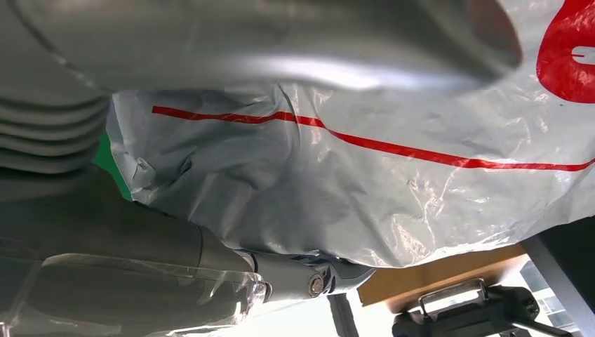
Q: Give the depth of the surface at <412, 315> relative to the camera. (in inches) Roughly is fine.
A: 17 in
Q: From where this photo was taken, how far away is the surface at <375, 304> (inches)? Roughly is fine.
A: 15 in
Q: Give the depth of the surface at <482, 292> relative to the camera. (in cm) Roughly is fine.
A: 41 cm
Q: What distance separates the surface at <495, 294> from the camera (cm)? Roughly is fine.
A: 40 cm
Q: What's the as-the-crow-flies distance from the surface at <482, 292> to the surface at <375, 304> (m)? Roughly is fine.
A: 0.16 m
